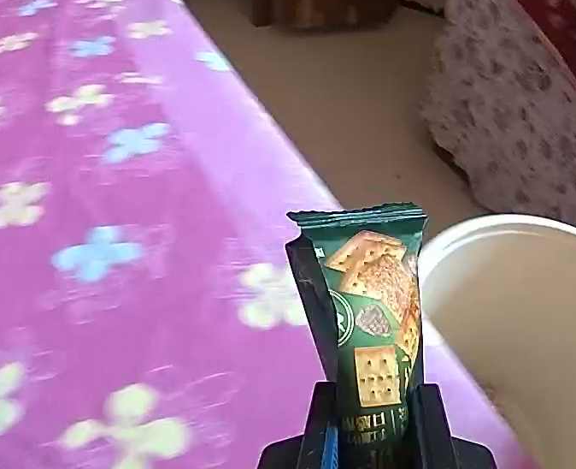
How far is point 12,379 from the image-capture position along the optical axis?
0.678ft

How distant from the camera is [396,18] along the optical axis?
1.523 meters

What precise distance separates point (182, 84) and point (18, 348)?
0.224m

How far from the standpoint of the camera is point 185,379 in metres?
0.214

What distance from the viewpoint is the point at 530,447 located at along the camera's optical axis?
512mm

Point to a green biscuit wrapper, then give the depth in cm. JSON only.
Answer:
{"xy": [373, 316], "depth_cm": 10.9}

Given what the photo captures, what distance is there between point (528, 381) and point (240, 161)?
415 millimetres

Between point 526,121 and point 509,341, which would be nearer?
point 509,341

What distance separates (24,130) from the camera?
326mm

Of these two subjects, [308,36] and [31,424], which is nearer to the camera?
[31,424]

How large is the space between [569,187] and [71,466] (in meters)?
0.735

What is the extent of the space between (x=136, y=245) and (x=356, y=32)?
51.83 inches

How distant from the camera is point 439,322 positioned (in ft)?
1.562

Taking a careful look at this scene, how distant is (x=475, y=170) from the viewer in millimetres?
928

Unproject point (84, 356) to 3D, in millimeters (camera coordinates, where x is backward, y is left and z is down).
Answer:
(-218, 92, 52)

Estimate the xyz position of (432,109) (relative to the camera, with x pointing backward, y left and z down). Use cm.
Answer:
(-99.8, -27.9, -25.2)

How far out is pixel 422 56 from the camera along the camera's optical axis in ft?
4.456

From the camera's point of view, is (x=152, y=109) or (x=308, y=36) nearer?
(x=152, y=109)
